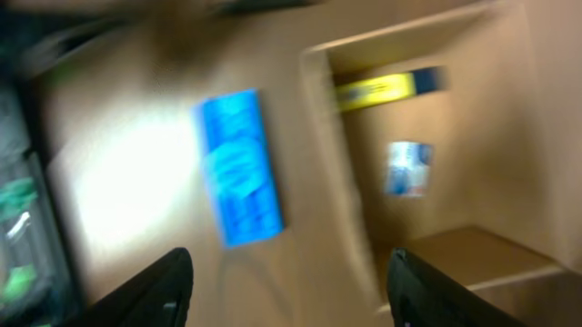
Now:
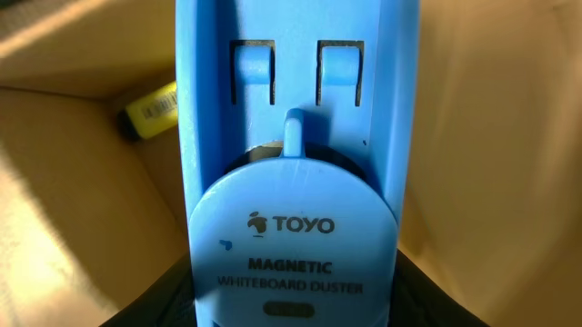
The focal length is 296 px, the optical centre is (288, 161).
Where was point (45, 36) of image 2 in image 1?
[374, 38]
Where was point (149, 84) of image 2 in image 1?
[345, 78]
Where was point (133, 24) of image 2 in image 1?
[398, 41]
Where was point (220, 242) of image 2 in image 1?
moved
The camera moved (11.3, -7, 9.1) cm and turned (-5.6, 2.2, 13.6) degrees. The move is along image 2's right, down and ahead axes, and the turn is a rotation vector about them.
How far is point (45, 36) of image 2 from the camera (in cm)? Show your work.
Match in image 1: (374, 38)
Lens distortion: small
Corrected for the turn = (374, 38) rotated by (5.6, -2.2, -13.6) degrees = (330, -12)
Disparity in x = 330 - 45 = 285 px
Pixels from centre = 330 - 288 = 42 px
Depth = (focal length * move right - pixels from centre * move ahead) / disparity = (296 * 11.3 - 42 * 9.1) / 285 = (3344.8 - 382.2) / 285 = 2962.6 / 285 = 10.4 cm
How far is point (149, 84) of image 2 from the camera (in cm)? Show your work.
Match in image 1: (345, 78)
Lens distortion: small
Corrected for the turn = (345, 78) rotated by (5.6, -2.2, -13.6) degrees = (310, 36)
Disparity in x = 310 - 149 = 161 px
Pixels from centre = 310 - 288 = 22 px
Depth = (focal length * move right - pixels from centre * move ahead) / disparity = (296 * 11.3 - 22 * 9.1) / 161 = (3344.8 - 200.2) / 161 = 3144.6 / 161 = 19.5 cm
